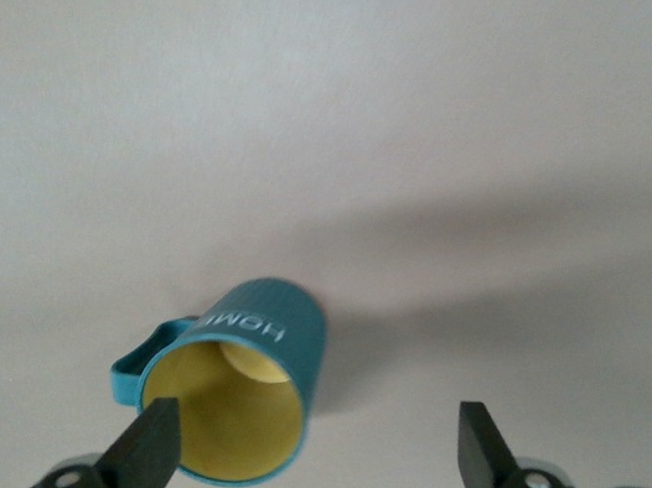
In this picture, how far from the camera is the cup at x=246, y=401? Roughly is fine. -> 29 cm
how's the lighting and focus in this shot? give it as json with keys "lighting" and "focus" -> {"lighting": "dim, with soft shadows", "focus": "slightly soft"}
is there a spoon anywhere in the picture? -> no, there's no spoon in view.
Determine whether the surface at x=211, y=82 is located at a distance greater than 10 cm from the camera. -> Yep
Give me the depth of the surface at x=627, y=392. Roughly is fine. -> 30 cm
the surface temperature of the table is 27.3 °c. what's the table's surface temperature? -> 27.3 °c
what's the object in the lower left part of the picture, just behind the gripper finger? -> a teal mug with a yellow inside
